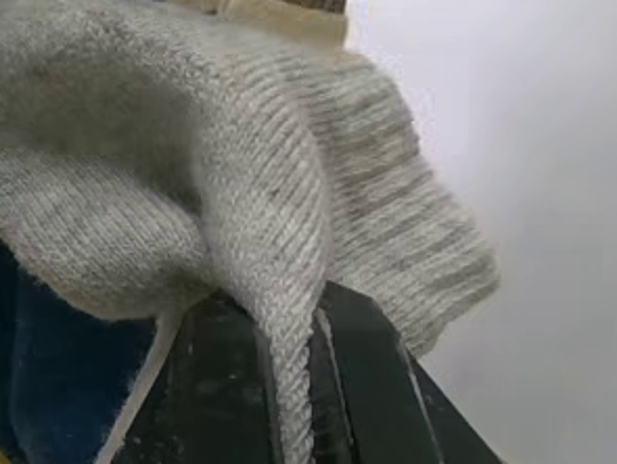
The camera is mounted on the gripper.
Quick one: depth of pixel <344, 212>? Answer: 0.100 metres.
Quick one: depth of pixel <339, 385>? Answer: 0.071 metres.
Quick one: depth of the grey sock at <162, 149>? Answer: 0.095 metres.
